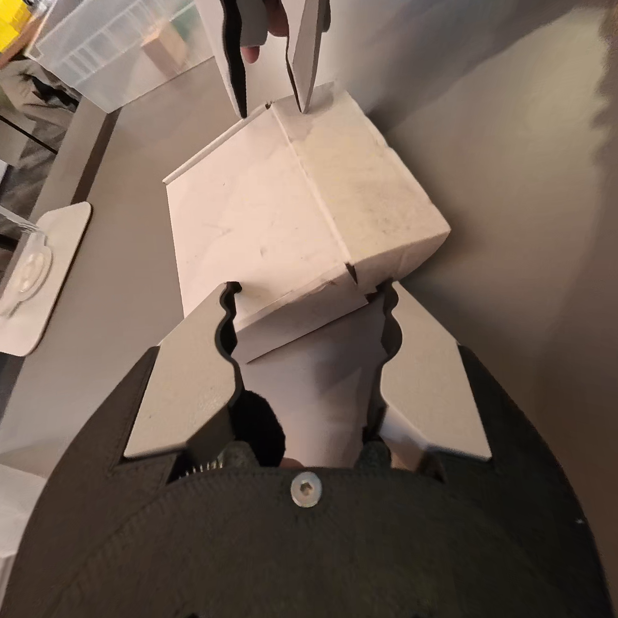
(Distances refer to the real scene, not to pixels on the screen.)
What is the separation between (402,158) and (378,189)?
0.07 metres

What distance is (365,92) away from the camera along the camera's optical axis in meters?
0.22

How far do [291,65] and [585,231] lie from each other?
186 millimetres

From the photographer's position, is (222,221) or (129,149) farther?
(129,149)

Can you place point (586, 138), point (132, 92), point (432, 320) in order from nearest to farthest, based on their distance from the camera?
point (432, 320) < point (586, 138) < point (132, 92)

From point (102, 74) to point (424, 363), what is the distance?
590 millimetres

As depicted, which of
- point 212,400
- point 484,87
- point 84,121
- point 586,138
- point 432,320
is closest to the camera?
point 212,400

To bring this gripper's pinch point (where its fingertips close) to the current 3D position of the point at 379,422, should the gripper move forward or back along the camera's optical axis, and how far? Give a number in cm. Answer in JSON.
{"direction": "back", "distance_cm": 8.0}

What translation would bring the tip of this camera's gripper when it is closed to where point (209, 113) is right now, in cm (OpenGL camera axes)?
(-12.2, 22.4, -16.7)

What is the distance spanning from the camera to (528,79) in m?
0.17

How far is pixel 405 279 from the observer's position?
16.4cm

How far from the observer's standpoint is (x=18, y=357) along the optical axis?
0.34m

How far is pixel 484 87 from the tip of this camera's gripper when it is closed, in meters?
0.18

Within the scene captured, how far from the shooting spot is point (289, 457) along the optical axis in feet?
0.53

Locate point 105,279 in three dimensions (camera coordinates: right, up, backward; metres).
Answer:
(-0.240, 0.035, -0.306)

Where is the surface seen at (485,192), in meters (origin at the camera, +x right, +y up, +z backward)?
(0.108, 0.072, -0.160)

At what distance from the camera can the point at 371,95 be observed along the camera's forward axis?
0.22m

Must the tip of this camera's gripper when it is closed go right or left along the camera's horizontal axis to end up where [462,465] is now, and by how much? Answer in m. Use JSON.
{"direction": "right", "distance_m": 0.033}

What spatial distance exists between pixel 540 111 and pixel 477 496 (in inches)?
8.70

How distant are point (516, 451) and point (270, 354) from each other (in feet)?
0.49

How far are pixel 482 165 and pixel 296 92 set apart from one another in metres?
0.13

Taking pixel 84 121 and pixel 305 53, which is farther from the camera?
pixel 84 121

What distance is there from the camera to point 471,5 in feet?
0.67

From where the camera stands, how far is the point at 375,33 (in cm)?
23.8

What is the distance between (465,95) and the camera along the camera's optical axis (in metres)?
0.18

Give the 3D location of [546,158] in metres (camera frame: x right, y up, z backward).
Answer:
(0.138, 0.088, -0.151)

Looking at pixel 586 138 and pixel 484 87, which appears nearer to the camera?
pixel 586 138
